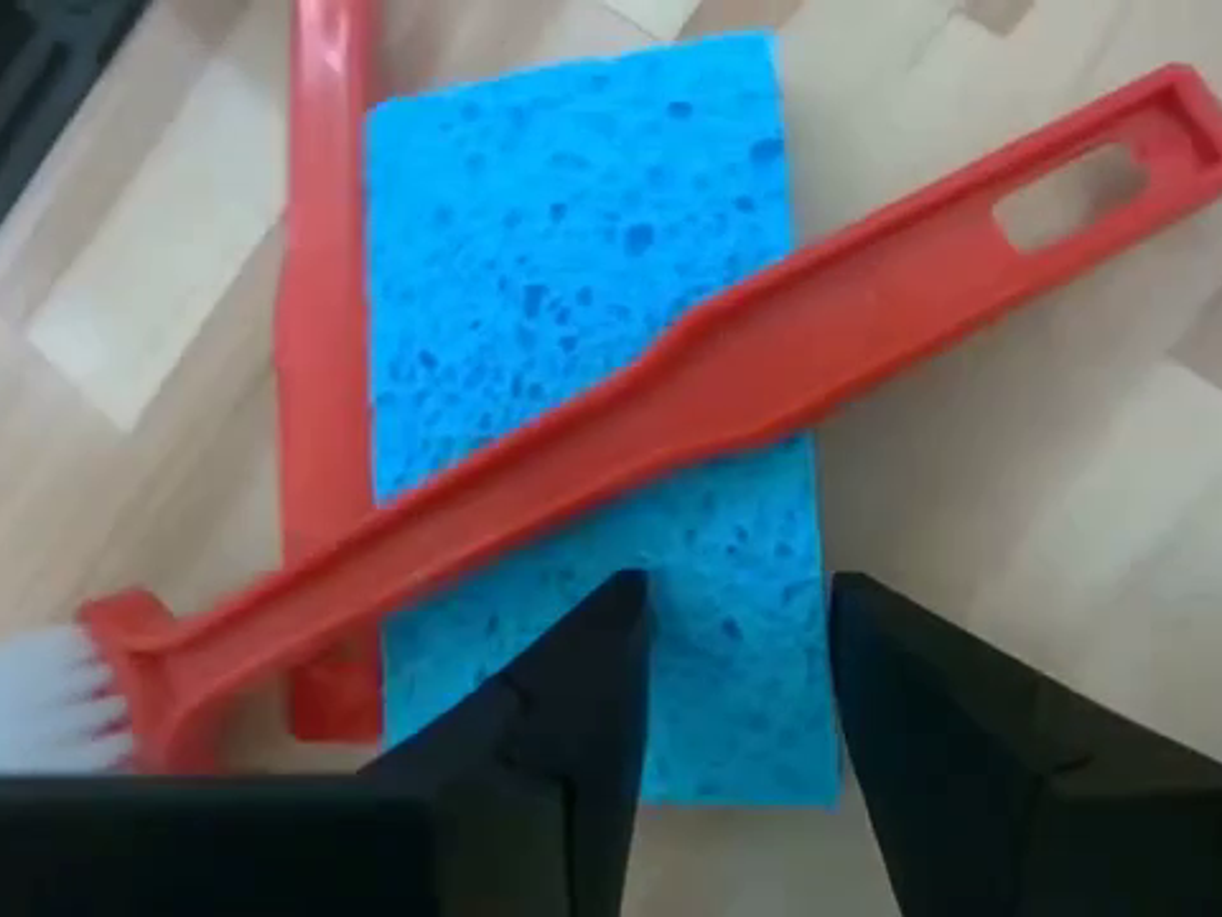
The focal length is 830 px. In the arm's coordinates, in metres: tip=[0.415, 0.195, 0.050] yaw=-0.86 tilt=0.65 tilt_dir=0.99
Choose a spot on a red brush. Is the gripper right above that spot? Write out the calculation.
Red brush: at (688, 421)
Going straight down, the gripper lands at: (741, 601)
Gap right in the picture: about -0.004 m
Gap up in the picture: about 0.021 m
Picture right, in the arm's axes = (cos(yaw), sin(yaw)) = (cos(-0.86), sin(-0.86)) = (0.652, -0.758)
Picture up, in the arm's axes = (-sin(yaw), cos(yaw)) = (0.758, 0.652)
Move = gap right * picture right + gap up * picture up = -0.004 * (0.652, -0.758) + 0.021 * (0.758, 0.652) = (0.013, 0.017) m
Target = tip + move = (0.415, 0.195) + (0.013, 0.017) = (0.428, 0.212) m
Distance to move = sqrt(0.013^2 + 0.017^2) = 0.021 m
Lined up (within 0.02 m)? 0.021 >= 0.02, so no
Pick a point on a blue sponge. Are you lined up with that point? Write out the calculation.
Blue sponge: at (586, 306)
Going straight down, the gripper lands at: (741, 601)
Gap right in the picture: about -0.018 m
Gap up in the picture: about 0.038 m
Picture right, in the arm's axes = (cos(yaw), sin(yaw)) = (cos(-0.86), sin(-0.86)) = (0.652, -0.758)
Picture up, in the arm's axes = (-sin(yaw), cos(yaw)) = (0.758, 0.652)
Move = gap right * picture right + gap up * picture up = -0.018 * (0.652, -0.758) + 0.038 * (0.758, 0.652) = (0.017, 0.038) m
Target = tip + move = (0.415, 0.195) + (0.017, 0.038) = (0.432, 0.233) m
Distance to move = sqrt(0.017^2 + 0.038^2) = 0.042 m
Lined up (within 0.02 m)? 0.042 >= 0.02, so no
